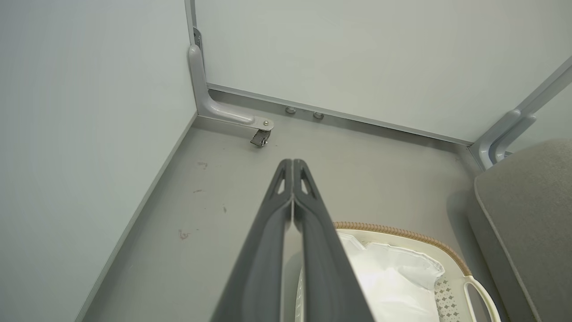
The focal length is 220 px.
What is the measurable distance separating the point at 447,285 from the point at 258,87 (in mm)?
639

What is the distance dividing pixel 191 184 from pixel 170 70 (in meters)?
0.263

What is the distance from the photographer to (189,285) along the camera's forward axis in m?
0.394

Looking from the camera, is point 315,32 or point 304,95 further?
point 304,95

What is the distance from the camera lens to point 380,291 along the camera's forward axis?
407 mm

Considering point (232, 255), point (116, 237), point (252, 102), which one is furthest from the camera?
point (252, 102)

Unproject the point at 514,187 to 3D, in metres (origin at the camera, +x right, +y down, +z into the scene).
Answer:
(0.491, 0.075, 0.444)

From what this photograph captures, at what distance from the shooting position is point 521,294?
15.31 inches

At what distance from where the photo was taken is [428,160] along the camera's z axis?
0.750 metres

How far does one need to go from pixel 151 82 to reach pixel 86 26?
139 millimetres

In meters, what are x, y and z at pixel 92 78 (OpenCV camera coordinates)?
(-0.217, -0.083, 0.232)

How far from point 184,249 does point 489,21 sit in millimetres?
833

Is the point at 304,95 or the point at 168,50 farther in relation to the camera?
the point at 304,95

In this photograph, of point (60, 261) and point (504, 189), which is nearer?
point (60, 261)

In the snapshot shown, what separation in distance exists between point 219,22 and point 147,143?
347 mm

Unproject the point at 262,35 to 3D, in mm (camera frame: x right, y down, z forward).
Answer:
(-59, -294, 538)

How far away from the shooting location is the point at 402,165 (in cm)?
70.8

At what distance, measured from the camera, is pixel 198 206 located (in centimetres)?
49.4

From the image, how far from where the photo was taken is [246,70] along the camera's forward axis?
61.6 cm

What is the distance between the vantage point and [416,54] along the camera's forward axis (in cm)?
54.1

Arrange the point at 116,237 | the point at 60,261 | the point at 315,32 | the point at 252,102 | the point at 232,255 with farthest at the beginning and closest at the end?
the point at 252,102, the point at 315,32, the point at 232,255, the point at 116,237, the point at 60,261

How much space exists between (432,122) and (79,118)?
842 mm

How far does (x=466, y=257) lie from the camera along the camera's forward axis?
1.759ft
